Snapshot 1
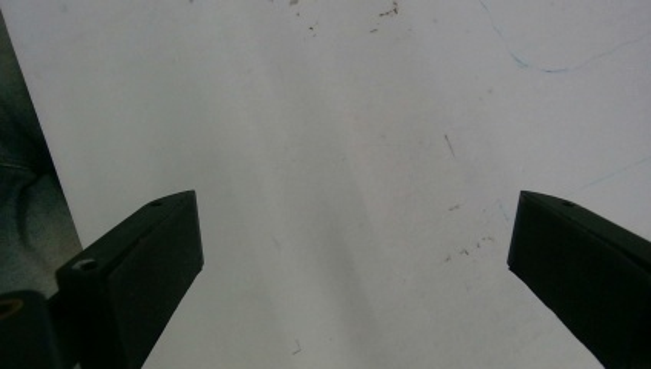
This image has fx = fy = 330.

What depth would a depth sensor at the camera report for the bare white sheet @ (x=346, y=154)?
8.2 inches
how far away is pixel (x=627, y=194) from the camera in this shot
8.1 inches
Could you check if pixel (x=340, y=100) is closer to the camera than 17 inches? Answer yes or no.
Yes
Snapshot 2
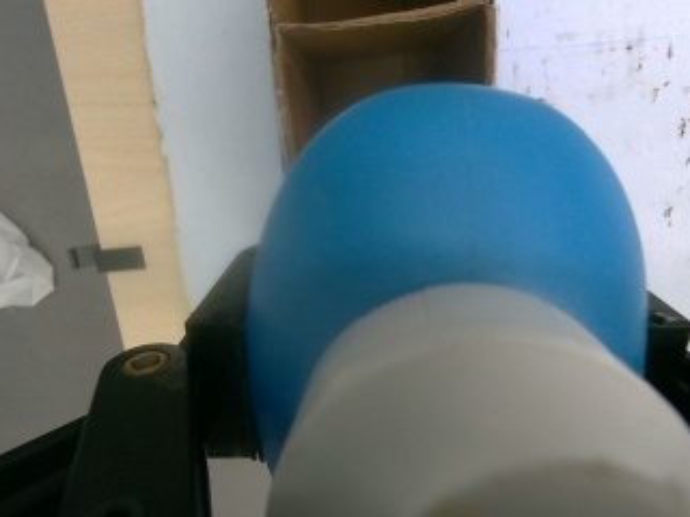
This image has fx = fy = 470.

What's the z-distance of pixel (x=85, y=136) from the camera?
16.1 inches
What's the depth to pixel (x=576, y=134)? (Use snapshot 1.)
8.3 inches
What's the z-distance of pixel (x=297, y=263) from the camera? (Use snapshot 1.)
7.9 inches
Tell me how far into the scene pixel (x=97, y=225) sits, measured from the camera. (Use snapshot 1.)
8.1 inches
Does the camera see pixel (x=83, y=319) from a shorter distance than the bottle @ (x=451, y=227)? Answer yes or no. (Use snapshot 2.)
No
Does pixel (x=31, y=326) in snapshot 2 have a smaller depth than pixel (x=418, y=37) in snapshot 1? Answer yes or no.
No
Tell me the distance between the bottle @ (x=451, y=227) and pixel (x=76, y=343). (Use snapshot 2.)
51.5 inches
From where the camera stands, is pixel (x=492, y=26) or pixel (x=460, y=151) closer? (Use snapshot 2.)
Pixel (x=460, y=151)
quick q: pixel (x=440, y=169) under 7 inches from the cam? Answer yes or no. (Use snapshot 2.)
Yes
